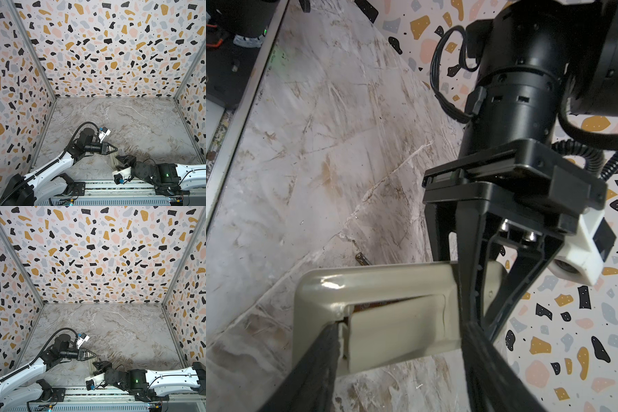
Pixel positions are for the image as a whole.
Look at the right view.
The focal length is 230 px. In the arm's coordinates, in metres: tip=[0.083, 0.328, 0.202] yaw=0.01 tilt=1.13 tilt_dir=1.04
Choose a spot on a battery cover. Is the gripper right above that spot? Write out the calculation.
Battery cover: at (399, 331)
Going straight down, the gripper lands at: (361, 333)
Gap right in the picture ≈ 0.019 m
Gap up in the picture ≈ 0.001 m
Picture right, in the arm's axes = (cos(yaw), sin(yaw)) = (cos(0.01), sin(0.01)) = (1.000, 0.010)
Picture up, in the arm's axes = (-sin(yaw), cos(yaw)) = (-0.010, 1.000)
Move = gap right · picture right + gap up · picture up = 0.019 · (1.000, 0.010) + 0.001 · (-0.010, 1.000) = (0.019, 0.001) m
New position = tip + move = (0.083, 0.328) + (0.019, 0.001) = (0.102, 0.329) m
Distance to move = √(0.019² + 0.001²) = 0.019 m
Lined up (within 0.02 m)? 0.019 < 0.02, so yes
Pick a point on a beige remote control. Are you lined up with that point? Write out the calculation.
Beige remote control: at (380, 278)
Going straight down, the gripper lands at: (361, 333)
Gap right in the picture ≈ 0.006 m
Gap up in the picture ≈ 0.024 m
Picture right, in the arm's axes = (cos(yaw), sin(yaw)) = (cos(0.01), sin(0.01)) = (1.000, 0.010)
Picture up, in the arm's axes = (-sin(yaw), cos(yaw)) = (-0.010, 1.000)
Move = gap right · picture right + gap up · picture up = 0.006 · (1.000, 0.010) + 0.024 · (-0.010, 1.000) = (0.006, 0.024) m
New position = tip + move = (0.083, 0.328) + (0.006, 0.024) = (0.089, 0.352) m
Distance to move = √(0.006² + 0.024²) = 0.025 m
Lined up (within 0.02 m)? 0.025 ≥ 0.02, so no
